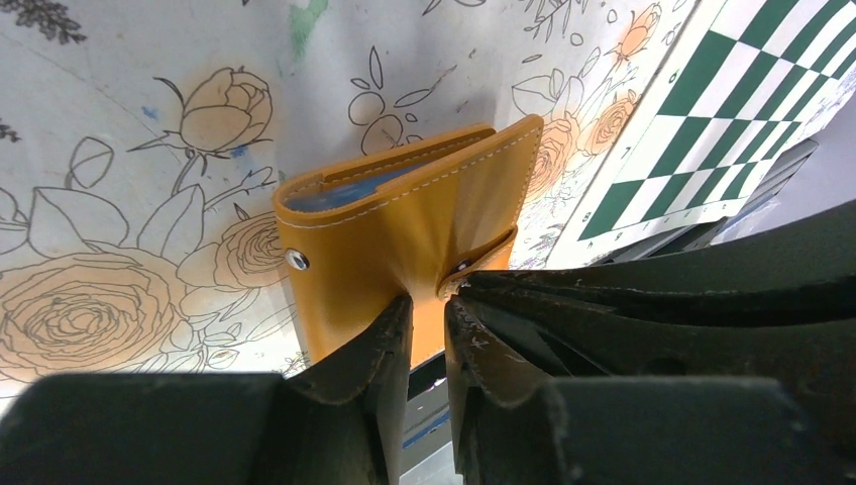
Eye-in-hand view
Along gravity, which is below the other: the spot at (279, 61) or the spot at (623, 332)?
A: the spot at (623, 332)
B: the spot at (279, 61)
B
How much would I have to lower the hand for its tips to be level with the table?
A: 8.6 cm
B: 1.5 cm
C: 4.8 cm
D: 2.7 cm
B
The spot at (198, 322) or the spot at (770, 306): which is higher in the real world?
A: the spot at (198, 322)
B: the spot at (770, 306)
B
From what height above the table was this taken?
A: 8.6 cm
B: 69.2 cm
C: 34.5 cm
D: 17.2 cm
A
